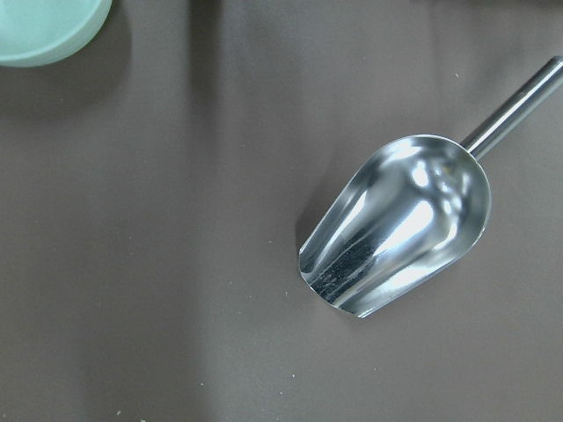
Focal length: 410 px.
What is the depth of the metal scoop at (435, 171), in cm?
29.7
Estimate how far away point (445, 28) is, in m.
0.335
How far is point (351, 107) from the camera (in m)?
0.326
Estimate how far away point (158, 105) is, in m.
0.312
